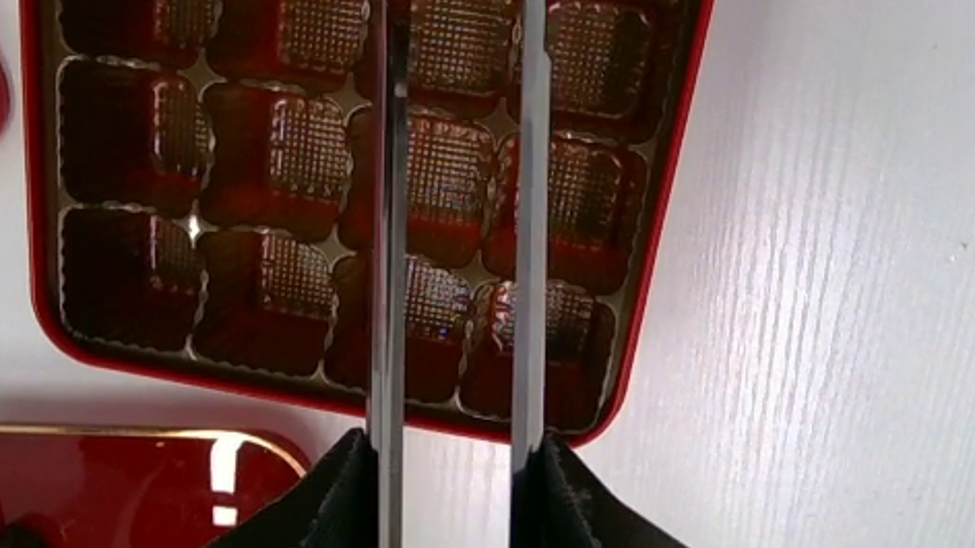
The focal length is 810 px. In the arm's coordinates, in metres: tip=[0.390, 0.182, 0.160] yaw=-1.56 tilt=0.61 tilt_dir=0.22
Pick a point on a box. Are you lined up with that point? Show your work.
Box: pixel (666, 166)
Going straight down, the gripper lands at: (515, 301)
Offset right in the image ≈ 0.042 m
Offset up in the image ≈ 0.048 m
Image right, in the arm's axes = (cos(yaw), sin(yaw)) = (cos(-1.56), sin(-1.56)) = (0.011, -1.000)
Image up, in the arm's axes = (-sin(yaw), cos(yaw)) = (1.000, 0.011)
Move = offset right * image right + offset up * image up = 0.042 * (0.011, -1.000) + 0.048 * (1.000, 0.011) = (0.048, -0.041) m
Target = tip + move = (0.390, 0.182) + (0.048, -0.041) = (0.438, 0.141) m
Length of the move = sqrt(0.048^2 + (-0.041)^2) = 0.063 m
Lined up (within 0.02 m)? 0.063 >= 0.02, so no
